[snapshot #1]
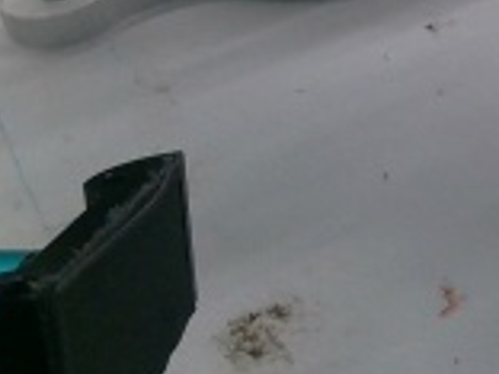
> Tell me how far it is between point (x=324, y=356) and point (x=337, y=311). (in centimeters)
Close to 1.5 cm.
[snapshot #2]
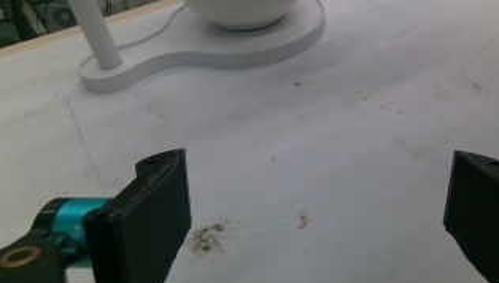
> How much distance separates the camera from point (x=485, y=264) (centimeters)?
Around 7.9 cm.
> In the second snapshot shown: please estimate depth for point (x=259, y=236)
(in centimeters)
The camera is 19.2 cm from point (x=259, y=236).
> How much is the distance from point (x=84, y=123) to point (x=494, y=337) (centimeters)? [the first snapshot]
About 18.2 cm apart.
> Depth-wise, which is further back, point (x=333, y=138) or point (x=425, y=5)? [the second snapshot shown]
It's point (x=425, y=5).
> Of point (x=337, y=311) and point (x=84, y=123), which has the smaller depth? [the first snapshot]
That would be point (x=337, y=311).
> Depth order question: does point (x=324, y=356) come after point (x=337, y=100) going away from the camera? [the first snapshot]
no
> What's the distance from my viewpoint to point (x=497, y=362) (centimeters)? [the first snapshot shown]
It's roughly 17.7 cm from the lens.
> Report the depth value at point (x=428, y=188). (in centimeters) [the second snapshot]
19.8 cm or so.
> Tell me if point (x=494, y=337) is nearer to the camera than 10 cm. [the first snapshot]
no
